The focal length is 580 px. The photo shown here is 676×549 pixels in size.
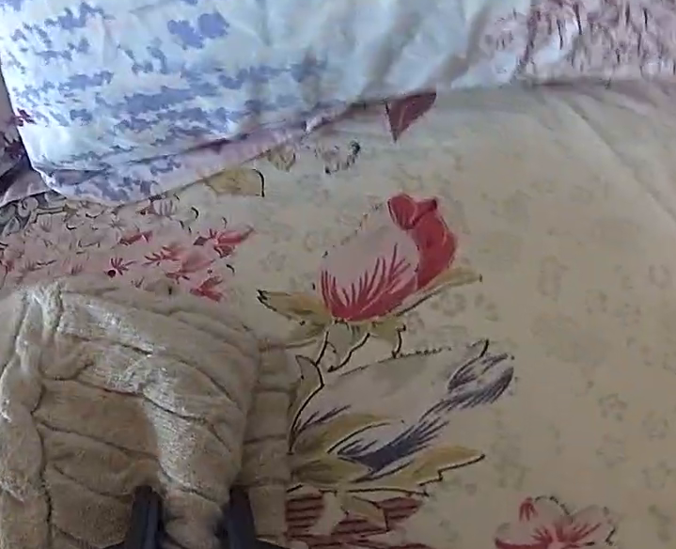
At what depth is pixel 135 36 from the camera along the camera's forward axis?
0.155 meters

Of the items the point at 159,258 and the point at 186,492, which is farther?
the point at 159,258

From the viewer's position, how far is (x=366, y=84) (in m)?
0.172

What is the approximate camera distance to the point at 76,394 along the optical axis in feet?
0.369

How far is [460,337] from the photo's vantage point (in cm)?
14.8

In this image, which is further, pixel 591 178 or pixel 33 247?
pixel 33 247

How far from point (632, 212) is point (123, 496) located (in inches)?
6.13

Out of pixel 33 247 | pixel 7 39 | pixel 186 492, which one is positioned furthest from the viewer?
pixel 33 247

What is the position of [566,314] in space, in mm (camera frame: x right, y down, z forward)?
(61, 8, 145)

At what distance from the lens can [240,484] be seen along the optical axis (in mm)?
117

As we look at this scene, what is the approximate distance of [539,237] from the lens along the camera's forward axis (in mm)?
159

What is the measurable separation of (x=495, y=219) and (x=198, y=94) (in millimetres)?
96

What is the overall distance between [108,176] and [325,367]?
0.364 ft

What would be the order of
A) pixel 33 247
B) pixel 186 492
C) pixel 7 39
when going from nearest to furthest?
pixel 186 492
pixel 7 39
pixel 33 247

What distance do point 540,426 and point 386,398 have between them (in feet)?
0.131

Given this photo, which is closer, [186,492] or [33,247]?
[186,492]

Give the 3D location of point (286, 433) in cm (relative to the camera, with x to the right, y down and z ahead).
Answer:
(-1.2, 3.8, 13.5)

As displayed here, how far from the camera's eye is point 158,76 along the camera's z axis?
0.538ft

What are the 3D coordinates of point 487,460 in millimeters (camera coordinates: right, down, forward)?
(37, 42, 130)

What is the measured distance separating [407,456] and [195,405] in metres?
0.054

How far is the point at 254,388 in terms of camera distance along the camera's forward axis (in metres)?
0.132

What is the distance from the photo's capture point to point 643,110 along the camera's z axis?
0.176m

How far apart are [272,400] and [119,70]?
11.0 cm
